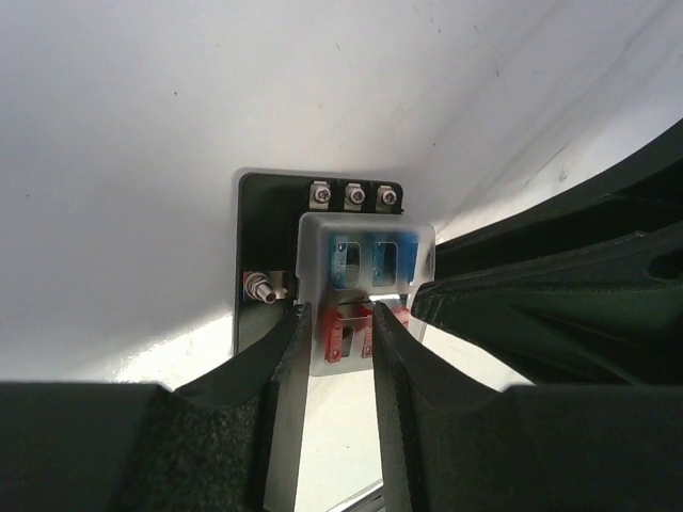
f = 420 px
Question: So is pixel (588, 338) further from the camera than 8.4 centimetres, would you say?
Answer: yep

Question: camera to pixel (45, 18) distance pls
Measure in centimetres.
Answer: Somewhere near 11.8 centimetres.

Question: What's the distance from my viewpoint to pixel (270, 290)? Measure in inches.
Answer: Its depth is about 6.4 inches.

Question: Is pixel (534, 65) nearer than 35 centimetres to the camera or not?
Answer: yep

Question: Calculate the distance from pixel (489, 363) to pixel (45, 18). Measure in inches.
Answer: Around 9.7 inches, point to point.

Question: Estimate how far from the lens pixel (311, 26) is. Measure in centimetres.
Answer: About 15.1 centimetres.

